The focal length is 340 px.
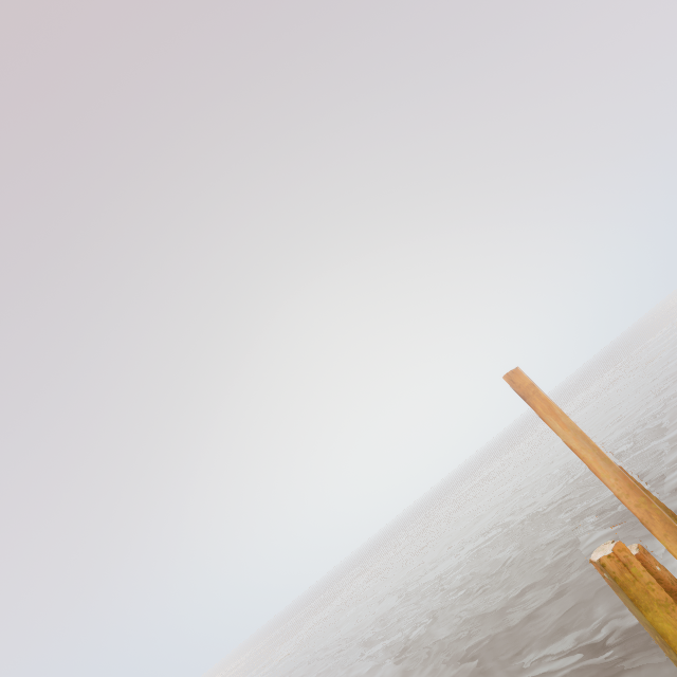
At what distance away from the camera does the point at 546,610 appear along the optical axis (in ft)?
40.1

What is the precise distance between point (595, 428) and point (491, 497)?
16.0 metres

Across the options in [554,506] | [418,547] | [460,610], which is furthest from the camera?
[418,547]

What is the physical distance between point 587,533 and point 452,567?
15.4 meters

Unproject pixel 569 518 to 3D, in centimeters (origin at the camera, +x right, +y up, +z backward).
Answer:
(1253, -977, -1834)

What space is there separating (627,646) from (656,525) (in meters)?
6.99

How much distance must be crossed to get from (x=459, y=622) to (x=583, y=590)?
7759 millimetres

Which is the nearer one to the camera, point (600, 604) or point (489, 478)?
point (600, 604)

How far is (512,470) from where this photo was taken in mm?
53094

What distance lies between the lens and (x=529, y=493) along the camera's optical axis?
100 ft

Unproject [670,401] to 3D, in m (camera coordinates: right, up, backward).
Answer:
(23.77, -4.51, -24.27)

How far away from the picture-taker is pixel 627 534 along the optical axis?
12789mm

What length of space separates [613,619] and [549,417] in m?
8.97

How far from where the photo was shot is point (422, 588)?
28.0 m

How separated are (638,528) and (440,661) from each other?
9.83 meters

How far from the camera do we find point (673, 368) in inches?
1316

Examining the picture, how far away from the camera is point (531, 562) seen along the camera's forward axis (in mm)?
16906

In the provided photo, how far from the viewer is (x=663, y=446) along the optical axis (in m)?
17.8

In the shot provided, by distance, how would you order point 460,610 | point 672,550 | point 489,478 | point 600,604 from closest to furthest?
point 672,550, point 600,604, point 460,610, point 489,478

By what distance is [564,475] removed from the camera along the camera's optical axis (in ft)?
89.6

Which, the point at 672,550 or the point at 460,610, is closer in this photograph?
the point at 672,550

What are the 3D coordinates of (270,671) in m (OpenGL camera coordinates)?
(-10.01, -48.80, -49.66)
